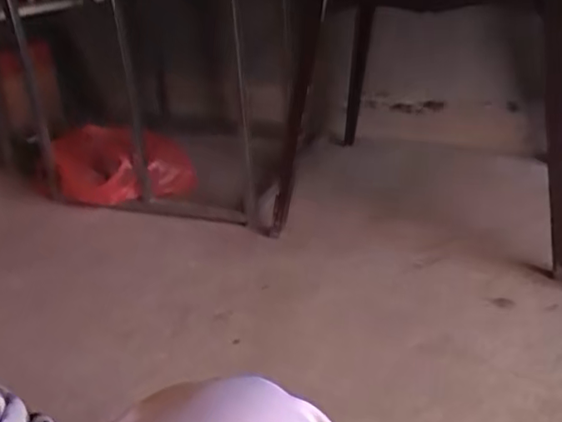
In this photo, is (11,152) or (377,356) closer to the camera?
(377,356)

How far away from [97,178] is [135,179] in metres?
0.10

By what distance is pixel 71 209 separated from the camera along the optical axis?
1.58 metres

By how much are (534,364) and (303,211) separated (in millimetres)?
784

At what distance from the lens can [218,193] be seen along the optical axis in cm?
176.4

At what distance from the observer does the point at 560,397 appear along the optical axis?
0.97 metres

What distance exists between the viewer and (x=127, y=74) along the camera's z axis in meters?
1.45

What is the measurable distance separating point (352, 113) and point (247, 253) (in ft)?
2.04

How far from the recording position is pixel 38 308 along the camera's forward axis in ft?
4.12

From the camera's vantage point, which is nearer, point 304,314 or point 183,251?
point 304,314

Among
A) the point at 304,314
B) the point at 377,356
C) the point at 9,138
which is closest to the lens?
the point at 377,356

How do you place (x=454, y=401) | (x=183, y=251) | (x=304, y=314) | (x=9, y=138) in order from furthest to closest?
(x=9, y=138) > (x=183, y=251) > (x=304, y=314) > (x=454, y=401)

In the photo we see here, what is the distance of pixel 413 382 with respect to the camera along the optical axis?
1015 mm

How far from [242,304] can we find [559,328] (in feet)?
1.99

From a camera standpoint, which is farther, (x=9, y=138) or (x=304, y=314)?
(x=9, y=138)

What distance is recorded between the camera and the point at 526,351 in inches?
41.75

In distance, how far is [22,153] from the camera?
177.2 centimetres

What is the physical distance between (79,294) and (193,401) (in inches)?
40.01

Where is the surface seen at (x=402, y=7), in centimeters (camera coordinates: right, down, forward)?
(23.0, -38.7, 113.6)

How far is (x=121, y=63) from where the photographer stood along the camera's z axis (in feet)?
4.56

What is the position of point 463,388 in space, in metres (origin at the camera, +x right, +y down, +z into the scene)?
(0.302, 0.294, 0.993)

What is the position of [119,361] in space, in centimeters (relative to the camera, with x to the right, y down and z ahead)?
(-29.8, 27.8, 110.4)

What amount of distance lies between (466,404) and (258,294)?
456mm
